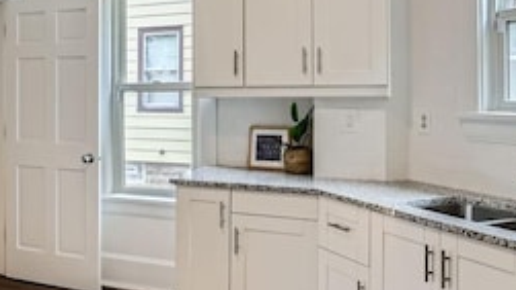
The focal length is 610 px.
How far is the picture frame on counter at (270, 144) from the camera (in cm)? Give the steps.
Opposite edges: (268, 125), (268, 169)
Physical size: about 26.6 cm
Size in the image = 169 - 125 = 44 px
Depth = focal length * physical size / size in the image = 610 * 26.6 / 44 = 368.8 cm
